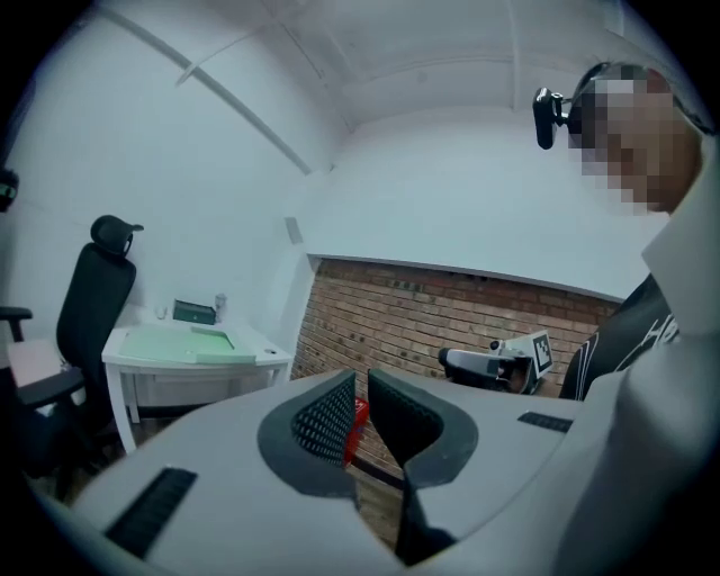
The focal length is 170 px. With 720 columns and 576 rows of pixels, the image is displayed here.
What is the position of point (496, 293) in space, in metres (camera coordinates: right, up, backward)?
(0.738, -0.032, -0.779)

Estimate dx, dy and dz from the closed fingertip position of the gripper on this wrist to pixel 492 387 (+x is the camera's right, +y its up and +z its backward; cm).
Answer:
(18.3, -9.3, -7.9)

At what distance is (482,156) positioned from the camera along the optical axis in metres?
0.825

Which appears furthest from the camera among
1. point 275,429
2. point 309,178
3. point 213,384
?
point 309,178

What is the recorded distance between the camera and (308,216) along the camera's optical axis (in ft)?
4.220

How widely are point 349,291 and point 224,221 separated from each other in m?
0.969

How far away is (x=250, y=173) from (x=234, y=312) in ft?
3.186

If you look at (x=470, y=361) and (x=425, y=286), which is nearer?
(x=470, y=361)

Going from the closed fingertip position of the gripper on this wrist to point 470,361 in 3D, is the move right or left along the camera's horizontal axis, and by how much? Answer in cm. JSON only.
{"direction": "right", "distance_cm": 14.1}

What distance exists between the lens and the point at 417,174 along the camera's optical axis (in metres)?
1.013

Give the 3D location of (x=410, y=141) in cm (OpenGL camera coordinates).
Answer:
(41.0, 121.5, -112.5)

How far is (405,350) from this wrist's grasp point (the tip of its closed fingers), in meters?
0.921

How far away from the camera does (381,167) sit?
46.47 inches

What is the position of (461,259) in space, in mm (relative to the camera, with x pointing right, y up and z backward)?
(517, 143, -789)

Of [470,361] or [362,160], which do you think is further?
[362,160]

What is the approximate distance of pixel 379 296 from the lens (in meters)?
1.102

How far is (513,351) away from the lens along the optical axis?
198 mm

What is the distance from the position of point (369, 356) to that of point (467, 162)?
1434mm

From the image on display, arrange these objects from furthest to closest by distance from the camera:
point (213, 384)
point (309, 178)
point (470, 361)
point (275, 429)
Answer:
point (309, 178) > point (213, 384) > point (470, 361) > point (275, 429)

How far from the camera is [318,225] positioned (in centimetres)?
132.9

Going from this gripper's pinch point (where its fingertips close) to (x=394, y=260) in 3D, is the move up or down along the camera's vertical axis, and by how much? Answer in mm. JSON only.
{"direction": "up", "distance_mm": 209}

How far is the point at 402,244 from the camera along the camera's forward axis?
95.6cm

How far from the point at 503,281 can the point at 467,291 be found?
213 mm

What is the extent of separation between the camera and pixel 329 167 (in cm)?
143.8

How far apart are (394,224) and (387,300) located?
484mm

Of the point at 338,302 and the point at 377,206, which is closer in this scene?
the point at 377,206

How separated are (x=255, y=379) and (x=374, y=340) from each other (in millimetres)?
994
